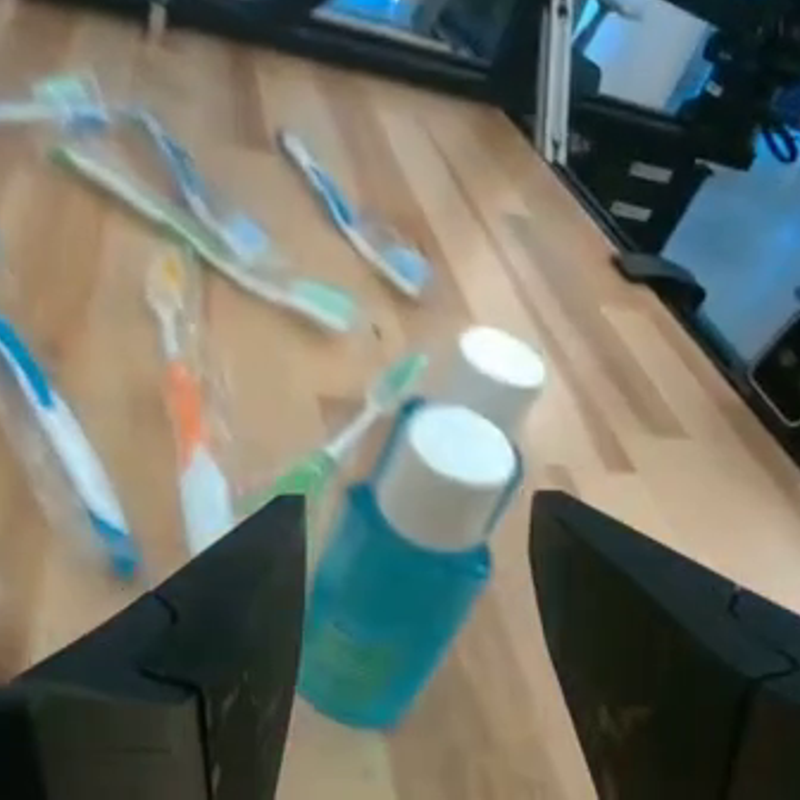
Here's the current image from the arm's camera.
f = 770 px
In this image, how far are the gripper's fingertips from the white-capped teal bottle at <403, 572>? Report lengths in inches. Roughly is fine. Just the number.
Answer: 2
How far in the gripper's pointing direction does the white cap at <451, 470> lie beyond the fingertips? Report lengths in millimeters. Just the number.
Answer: 34
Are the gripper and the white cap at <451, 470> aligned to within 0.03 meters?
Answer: Yes
